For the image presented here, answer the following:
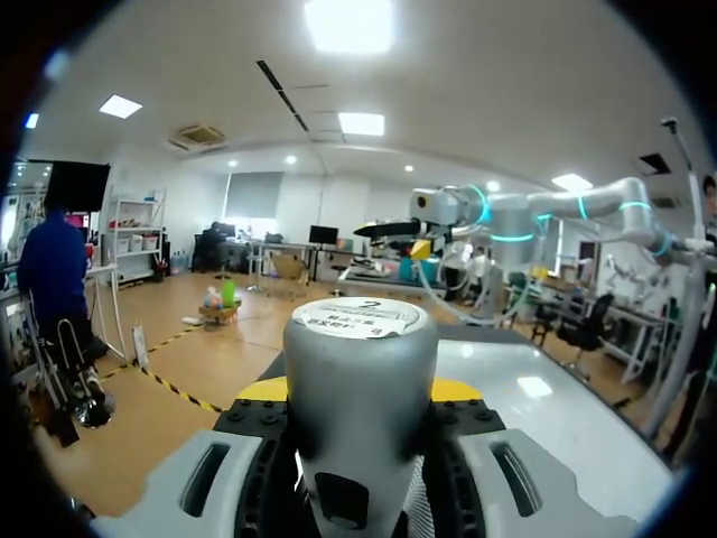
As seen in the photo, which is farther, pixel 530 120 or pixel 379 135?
pixel 379 135

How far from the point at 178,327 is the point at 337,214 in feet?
13.012

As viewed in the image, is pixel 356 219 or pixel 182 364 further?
pixel 356 219

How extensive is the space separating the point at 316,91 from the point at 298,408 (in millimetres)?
2890

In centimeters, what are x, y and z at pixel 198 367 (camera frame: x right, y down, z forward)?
(-123.9, 67.1, 136.8)

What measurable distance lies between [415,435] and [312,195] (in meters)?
5.389

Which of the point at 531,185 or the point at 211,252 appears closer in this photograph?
the point at 531,185

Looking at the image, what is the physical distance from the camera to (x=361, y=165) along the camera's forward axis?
4347 mm

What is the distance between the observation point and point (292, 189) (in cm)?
492.8

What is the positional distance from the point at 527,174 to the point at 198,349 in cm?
531.0

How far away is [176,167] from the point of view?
127.71 inches

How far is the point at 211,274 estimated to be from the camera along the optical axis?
4.367 m

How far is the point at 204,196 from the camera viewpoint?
4.210 m

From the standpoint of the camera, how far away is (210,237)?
4.351 m

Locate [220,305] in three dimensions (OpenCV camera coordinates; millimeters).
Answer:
(-1479, 286, 2104)

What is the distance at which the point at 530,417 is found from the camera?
0.254 metres

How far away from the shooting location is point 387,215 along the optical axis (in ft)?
16.683
